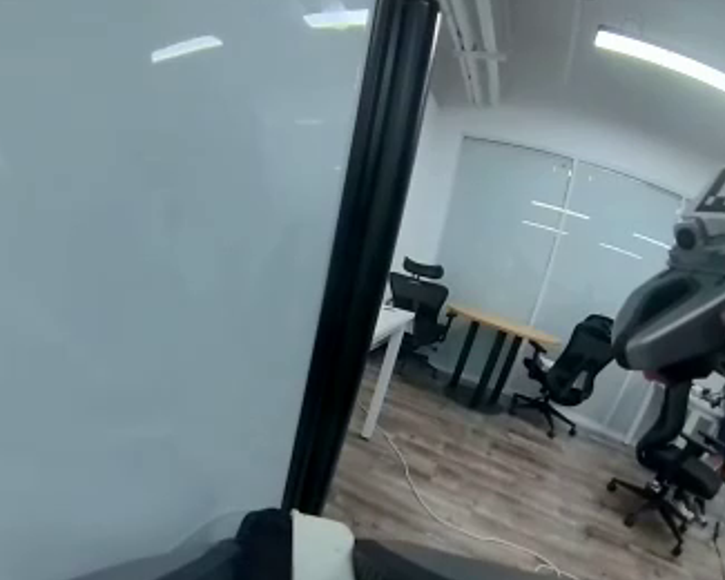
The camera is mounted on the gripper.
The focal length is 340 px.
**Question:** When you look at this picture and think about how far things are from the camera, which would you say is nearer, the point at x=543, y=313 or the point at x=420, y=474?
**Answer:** The point at x=420, y=474

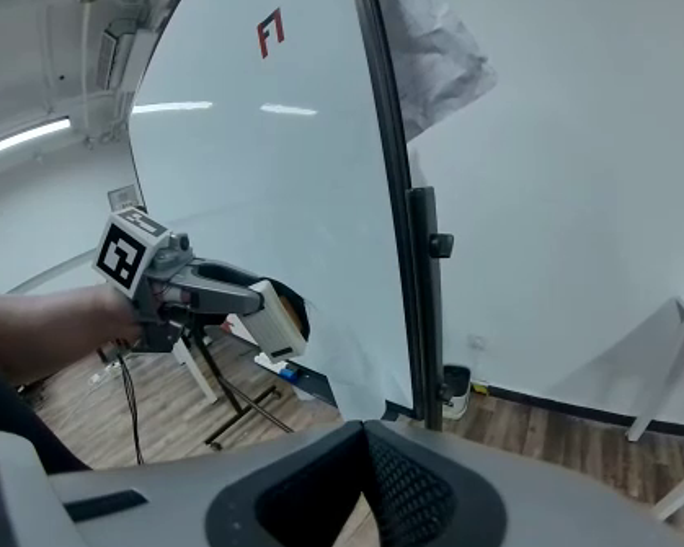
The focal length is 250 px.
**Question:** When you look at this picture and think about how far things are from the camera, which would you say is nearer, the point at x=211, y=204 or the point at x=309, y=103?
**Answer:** The point at x=309, y=103

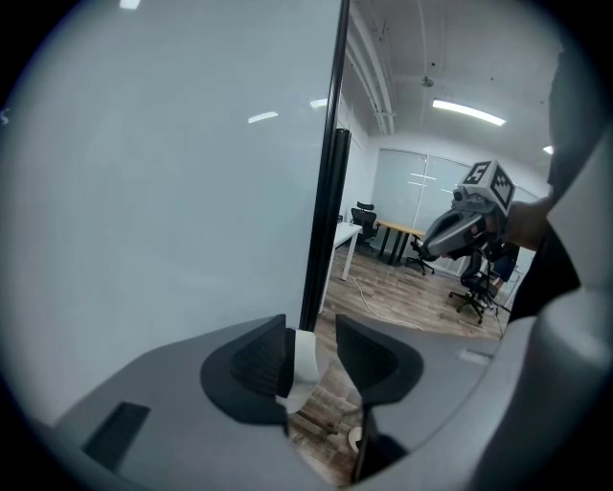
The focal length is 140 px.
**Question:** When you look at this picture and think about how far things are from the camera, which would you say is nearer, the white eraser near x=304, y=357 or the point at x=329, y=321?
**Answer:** The white eraser near x=304, y=357

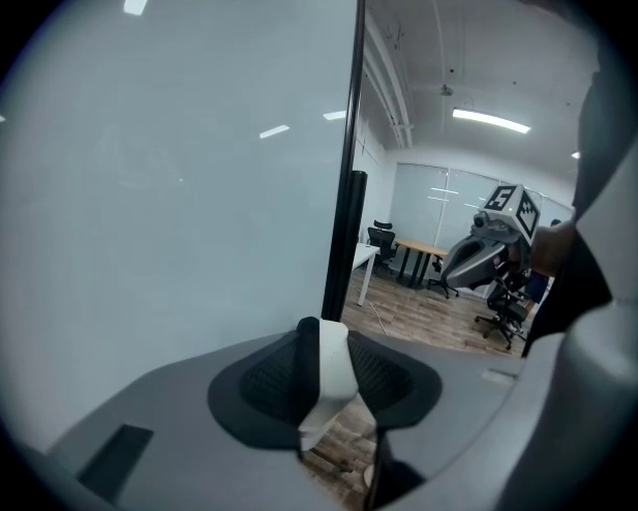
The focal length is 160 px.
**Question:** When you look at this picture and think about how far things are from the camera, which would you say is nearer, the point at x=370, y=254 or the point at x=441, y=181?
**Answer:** The point at x=370, y=254

